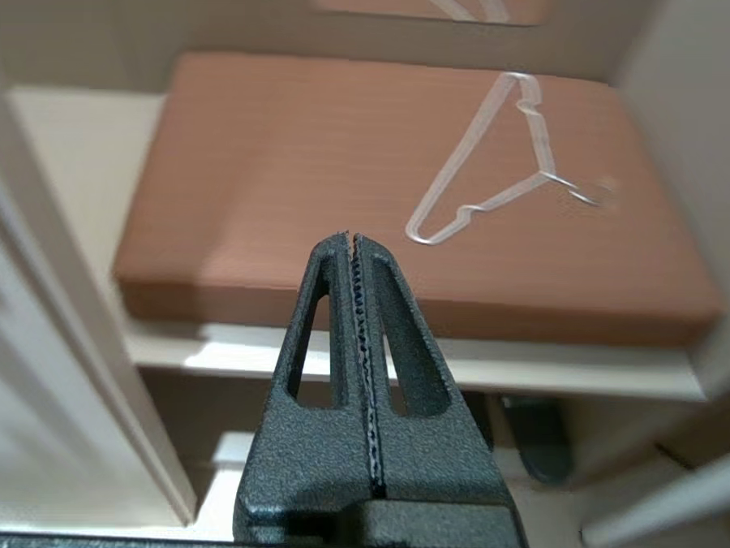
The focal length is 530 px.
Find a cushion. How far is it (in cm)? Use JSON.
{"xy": [297, 181], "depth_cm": 65.7}
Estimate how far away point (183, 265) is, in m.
0.579
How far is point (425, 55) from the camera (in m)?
0.816
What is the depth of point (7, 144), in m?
0.272
